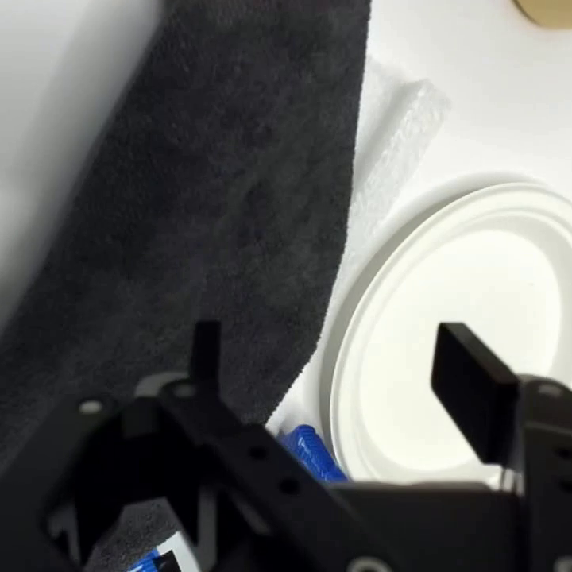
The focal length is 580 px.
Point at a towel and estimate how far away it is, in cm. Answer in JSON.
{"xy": [231, 199], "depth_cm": 26.3}
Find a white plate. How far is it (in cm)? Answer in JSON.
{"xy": [485, 286], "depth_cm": 36.6}
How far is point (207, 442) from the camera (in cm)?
9.9
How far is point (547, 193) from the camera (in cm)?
35.3
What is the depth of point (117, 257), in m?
0.248
